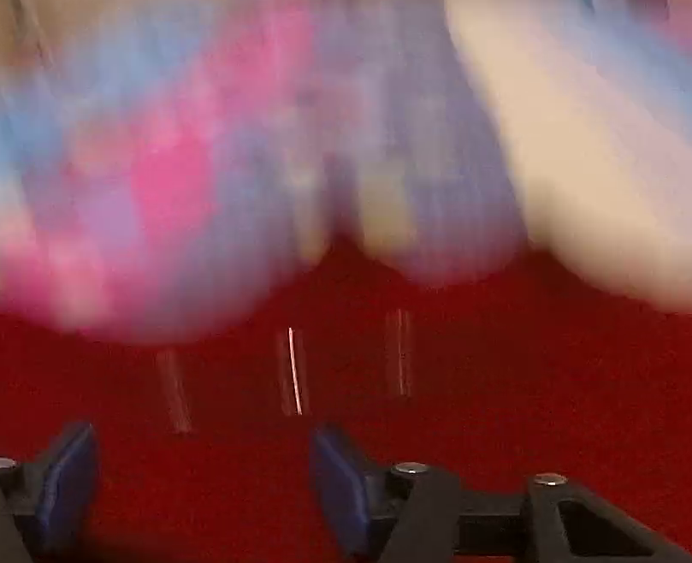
From the camera's viewpoint, the closer of the point at 95,29 and the point at 156,234 is the point at 156,234.
Seen from the camera, the point at 591,55 lies further off than the point at 264,194 by about 26.8 centimeters.
The distance of the point at 156,234 from the point at 431,503 is about 27.8 centimeters.
Comparing the point at 548,505 and the point at 113,285, the smaller distance from the camera belongs to the point at 548,505.
The camera sees the point at 431,503 at a depth of 9.3 centimeters.
